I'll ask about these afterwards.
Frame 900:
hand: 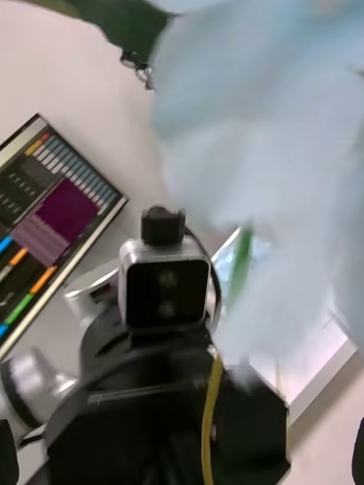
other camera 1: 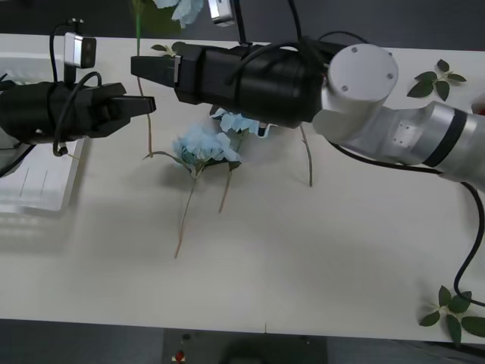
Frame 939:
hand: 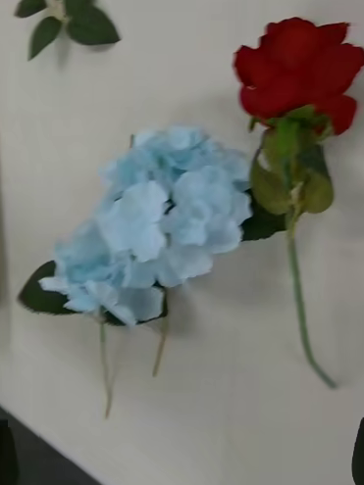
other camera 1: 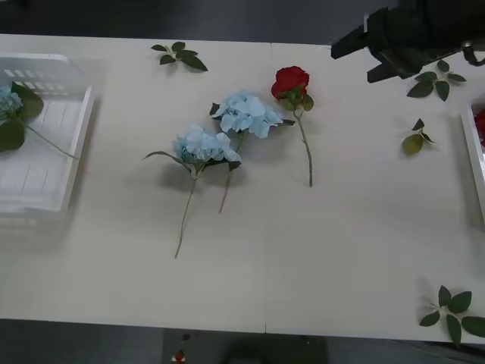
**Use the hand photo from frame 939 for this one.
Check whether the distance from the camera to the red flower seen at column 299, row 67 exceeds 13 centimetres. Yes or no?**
Yes.

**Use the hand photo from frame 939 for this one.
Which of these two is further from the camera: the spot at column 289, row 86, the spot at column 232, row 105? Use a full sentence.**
As for the spot at column 289, row 86 and the spot at column 232, row 105, the farther away is the spot at column 232, row 105.

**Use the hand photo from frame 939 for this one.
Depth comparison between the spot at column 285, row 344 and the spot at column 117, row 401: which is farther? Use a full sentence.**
Between the spot at column 285, row 344 and the spot at column 117, row 401, the object deeper in the scene is the spot at column 117, row 401.

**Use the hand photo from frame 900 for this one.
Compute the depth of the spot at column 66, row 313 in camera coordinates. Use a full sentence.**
The spot at column 66, row 313 sits 211 centimetres from the camera.

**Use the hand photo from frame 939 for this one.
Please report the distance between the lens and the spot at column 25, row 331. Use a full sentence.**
The spot at column 25, row 331 appears at a camera distance of 65 centimetres.

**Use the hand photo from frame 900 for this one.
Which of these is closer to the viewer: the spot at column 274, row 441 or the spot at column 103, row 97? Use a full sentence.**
Between the spot at column 274, row 441 and the spot at column 103, row 97, the lens is nearest to the spot at column 274, row 441.

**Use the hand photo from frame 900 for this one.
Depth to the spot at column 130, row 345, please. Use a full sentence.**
The distance between the lens and the spot at column 130, row 345 is 21 centimetres.

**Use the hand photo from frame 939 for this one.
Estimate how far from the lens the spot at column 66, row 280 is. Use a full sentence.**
The distance between the lens and the spot at column 66, row 280 is 38 centimetres.

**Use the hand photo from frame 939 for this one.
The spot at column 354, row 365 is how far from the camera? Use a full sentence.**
The range from the camera to the spot at column 354, row 365 is 33 centimetres.

